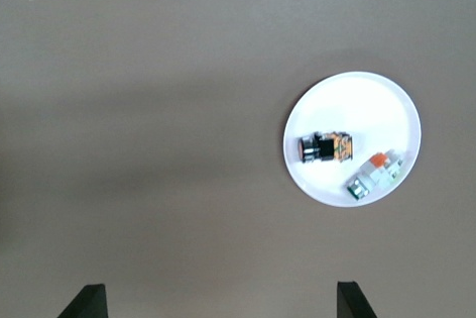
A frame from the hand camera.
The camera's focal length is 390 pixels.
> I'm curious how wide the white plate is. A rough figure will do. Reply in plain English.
Approximately 7 in.
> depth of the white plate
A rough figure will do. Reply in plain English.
I'd estimate 21 in.
